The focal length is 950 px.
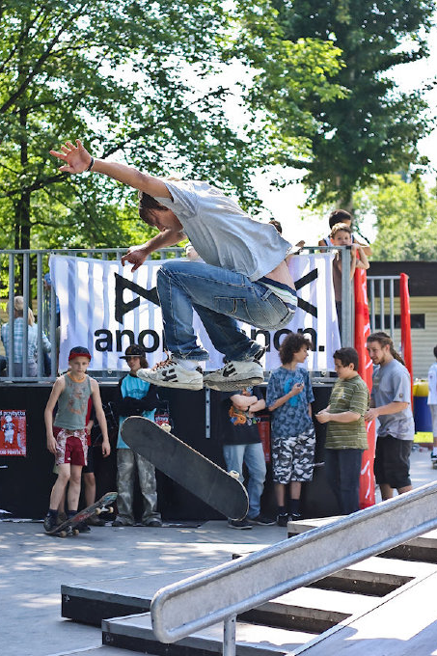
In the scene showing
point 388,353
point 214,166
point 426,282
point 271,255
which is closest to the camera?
point 271,255

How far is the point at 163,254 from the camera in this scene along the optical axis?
37.3ft

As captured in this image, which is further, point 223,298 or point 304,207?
point 304,207

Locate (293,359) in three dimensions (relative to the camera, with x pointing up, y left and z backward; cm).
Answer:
(-33, -80, -1011)

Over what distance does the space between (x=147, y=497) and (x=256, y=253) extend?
6.19m

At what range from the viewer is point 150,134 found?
19826mm

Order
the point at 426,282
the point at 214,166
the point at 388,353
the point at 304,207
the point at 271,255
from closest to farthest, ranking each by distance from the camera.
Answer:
the point at 271,255
the point at 388,353
the point at 214,166
the point at 426,282
the point at 304,207

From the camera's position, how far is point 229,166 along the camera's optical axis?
1970 centimetres

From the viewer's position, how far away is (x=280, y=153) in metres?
21.4

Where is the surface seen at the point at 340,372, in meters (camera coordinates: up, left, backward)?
(-0.46, -1.25, -9.78)

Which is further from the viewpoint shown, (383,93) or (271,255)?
(383,93)

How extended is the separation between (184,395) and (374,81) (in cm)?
2364

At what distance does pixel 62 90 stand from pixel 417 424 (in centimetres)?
1019

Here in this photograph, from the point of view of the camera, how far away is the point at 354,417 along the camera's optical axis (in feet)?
31.8

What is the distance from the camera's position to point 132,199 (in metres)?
20.5

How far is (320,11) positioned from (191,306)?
28433 millimetres

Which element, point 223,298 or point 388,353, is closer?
point 223,298

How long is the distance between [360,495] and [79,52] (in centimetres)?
1252

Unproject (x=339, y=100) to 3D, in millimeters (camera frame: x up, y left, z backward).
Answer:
(7700, -4087, -32143)

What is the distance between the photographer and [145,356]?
1086cm

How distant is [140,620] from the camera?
564 centimetres

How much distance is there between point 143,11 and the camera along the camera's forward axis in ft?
60.5

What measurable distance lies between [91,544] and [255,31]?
1412cm
